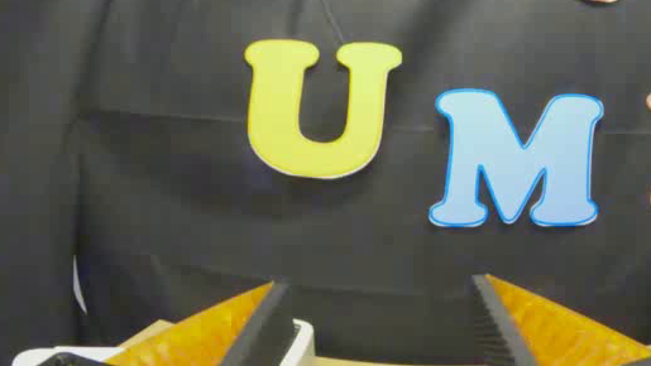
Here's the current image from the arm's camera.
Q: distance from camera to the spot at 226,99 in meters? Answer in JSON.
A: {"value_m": 0.892}
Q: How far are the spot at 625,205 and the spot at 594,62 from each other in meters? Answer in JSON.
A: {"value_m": 0.350}
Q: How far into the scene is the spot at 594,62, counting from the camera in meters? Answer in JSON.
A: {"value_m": 0.662}
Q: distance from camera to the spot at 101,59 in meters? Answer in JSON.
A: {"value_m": 0.944}
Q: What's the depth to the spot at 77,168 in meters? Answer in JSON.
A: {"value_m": 1.004}
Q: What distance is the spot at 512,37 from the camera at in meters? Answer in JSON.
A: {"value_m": 0.711}
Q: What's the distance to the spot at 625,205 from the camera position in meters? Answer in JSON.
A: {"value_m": 0.670}
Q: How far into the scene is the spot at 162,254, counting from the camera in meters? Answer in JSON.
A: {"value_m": 0.972}
